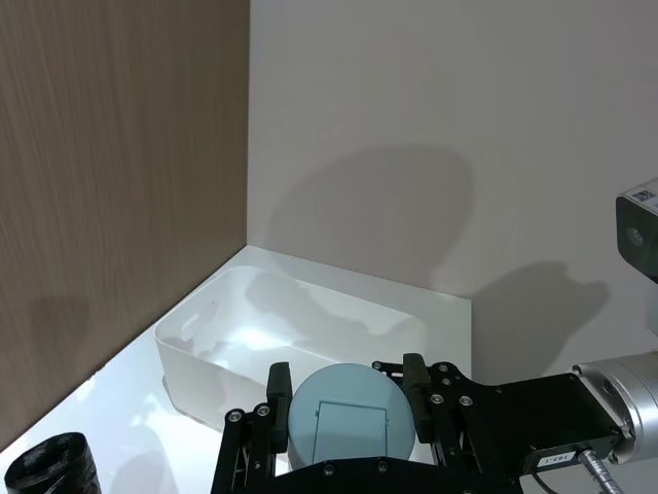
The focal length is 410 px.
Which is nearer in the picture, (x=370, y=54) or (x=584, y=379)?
(x=584, y=379)

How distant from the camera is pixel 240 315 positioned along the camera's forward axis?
0.63 m

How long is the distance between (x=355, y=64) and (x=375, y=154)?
15.7 cm

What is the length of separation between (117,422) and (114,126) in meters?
0.36

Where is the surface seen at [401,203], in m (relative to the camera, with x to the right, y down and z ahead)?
(0.132, -0.071, 0.755)

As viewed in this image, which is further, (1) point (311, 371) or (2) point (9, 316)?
(1) point (311, 371)

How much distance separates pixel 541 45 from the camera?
59.2cm

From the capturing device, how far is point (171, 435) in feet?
1.57

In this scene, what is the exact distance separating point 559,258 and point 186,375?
628 millimetres

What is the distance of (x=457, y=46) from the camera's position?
0.63 m

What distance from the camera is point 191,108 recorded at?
61.8cm

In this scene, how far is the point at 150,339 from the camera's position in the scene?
61.8 centimetres

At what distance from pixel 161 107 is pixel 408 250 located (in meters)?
0.49

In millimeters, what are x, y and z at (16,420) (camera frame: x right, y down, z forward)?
(-353, 201, 452)

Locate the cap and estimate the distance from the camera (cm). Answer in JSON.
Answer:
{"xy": [350, 418], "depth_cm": 16.3}

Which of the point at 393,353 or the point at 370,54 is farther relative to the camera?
the point at 370,54

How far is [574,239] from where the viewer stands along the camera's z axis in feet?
2.25

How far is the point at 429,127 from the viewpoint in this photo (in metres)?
0.69
